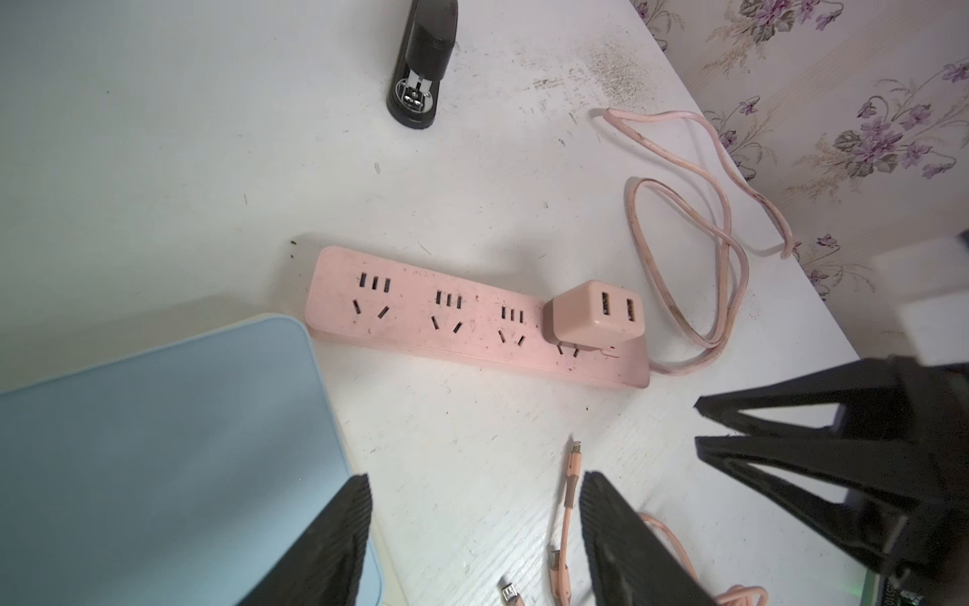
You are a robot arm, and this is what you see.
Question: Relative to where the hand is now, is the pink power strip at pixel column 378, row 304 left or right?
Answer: Left

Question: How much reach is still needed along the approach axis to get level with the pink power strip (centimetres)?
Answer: 9.7 centimeters

